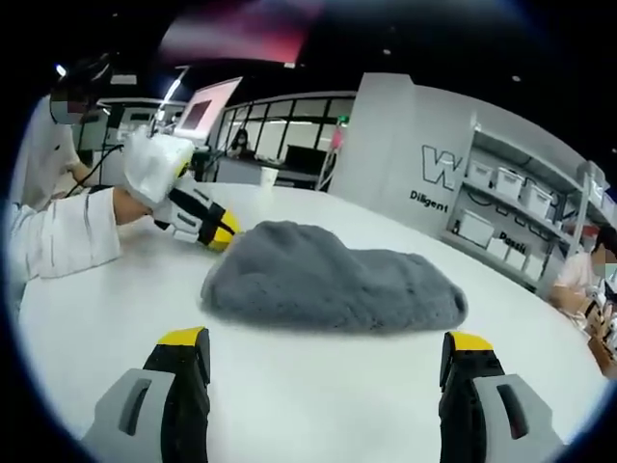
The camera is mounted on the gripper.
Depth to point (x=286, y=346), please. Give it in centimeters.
Maybe 15.4 cm.

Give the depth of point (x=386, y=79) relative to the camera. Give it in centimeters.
Estimated at 214.3 cm.

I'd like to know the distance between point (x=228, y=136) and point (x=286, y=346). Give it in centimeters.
Roughly 645.7 cm.

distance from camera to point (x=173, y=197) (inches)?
Close to 8.1 in.

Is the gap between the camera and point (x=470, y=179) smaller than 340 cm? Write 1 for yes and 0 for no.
1

